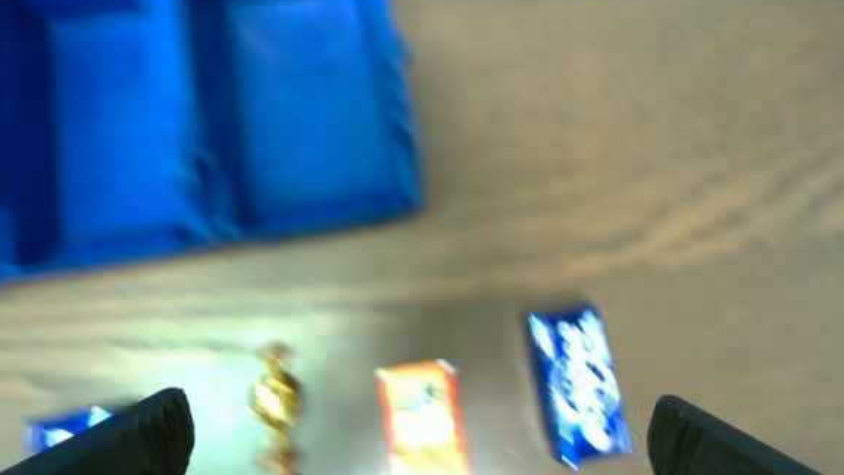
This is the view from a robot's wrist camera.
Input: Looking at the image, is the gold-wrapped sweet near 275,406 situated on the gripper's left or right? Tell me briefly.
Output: Left, as far as I can tell.
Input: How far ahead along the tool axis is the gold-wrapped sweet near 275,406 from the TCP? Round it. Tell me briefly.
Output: Roughly 11 cm.
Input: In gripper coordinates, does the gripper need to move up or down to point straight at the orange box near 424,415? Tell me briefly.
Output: Move down.
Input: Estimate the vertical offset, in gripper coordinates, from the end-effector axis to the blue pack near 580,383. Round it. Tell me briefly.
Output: It's 10 cm down in the gripper's frame.
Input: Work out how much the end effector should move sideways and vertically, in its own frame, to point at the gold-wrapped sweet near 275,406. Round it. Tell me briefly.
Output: You'd move 8 cm to the left and 11 cm down.
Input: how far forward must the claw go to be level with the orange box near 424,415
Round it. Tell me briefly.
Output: I'd say 11 cm.
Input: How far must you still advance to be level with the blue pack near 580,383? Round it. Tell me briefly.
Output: Approximately 12 cm.
